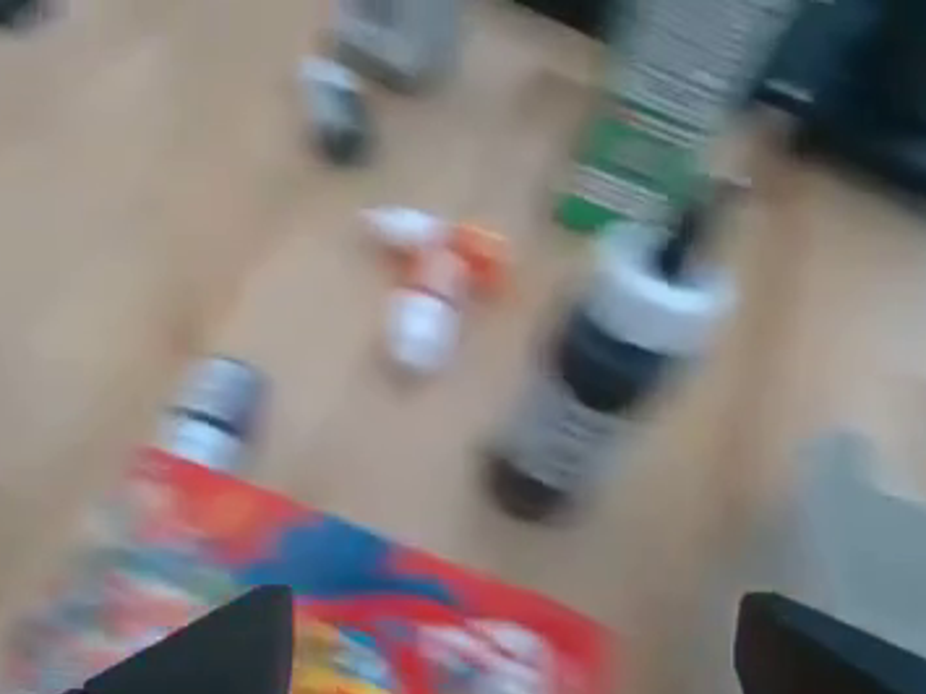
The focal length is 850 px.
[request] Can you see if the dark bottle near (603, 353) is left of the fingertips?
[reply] no
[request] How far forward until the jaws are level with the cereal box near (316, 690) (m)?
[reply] 0.053 meters
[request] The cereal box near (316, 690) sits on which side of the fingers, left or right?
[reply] left
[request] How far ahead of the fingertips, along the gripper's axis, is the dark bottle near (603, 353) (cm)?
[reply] 10.0 centimeters
